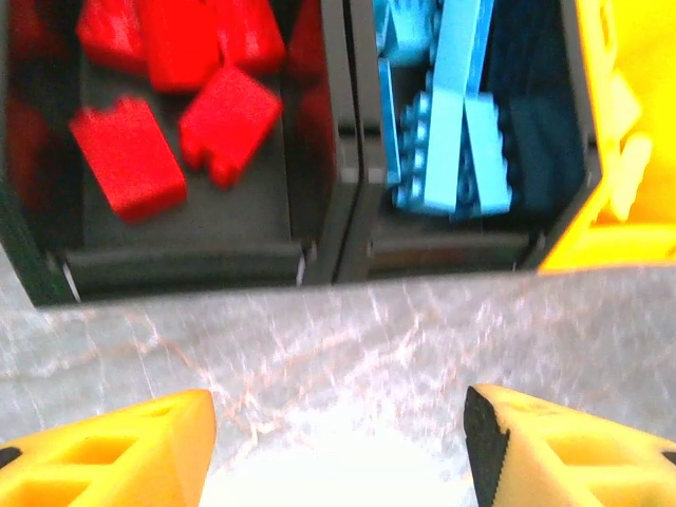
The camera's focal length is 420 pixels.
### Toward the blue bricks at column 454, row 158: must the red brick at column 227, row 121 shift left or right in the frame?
right

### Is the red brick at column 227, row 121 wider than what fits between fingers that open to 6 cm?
nope

